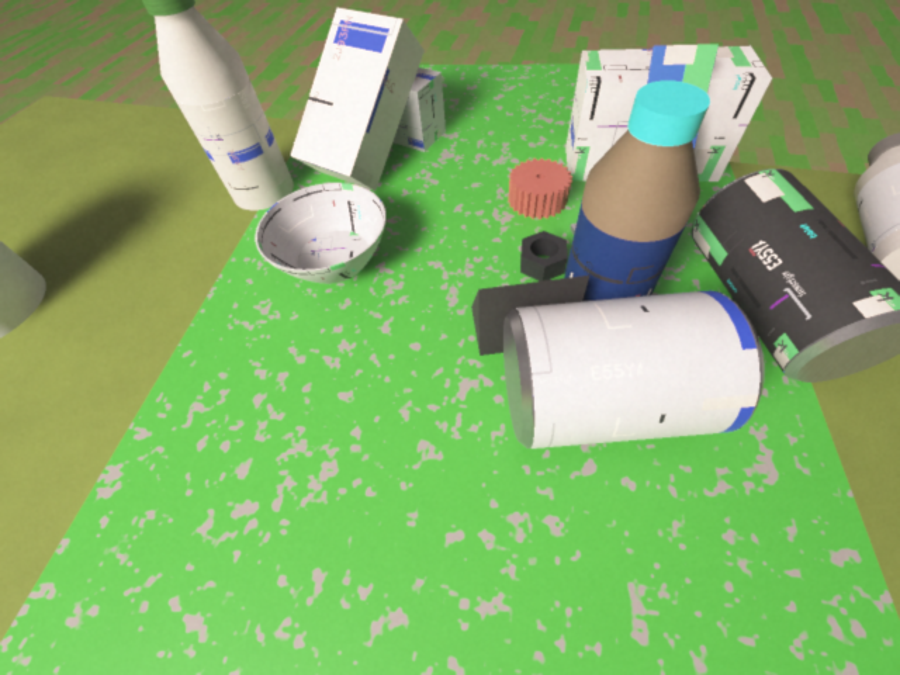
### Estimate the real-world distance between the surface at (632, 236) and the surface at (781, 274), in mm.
96

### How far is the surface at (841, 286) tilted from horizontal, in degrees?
25

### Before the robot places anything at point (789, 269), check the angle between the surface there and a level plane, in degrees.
46

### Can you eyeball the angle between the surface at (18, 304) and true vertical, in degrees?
2

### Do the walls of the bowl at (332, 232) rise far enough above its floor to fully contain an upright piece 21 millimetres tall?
Yes

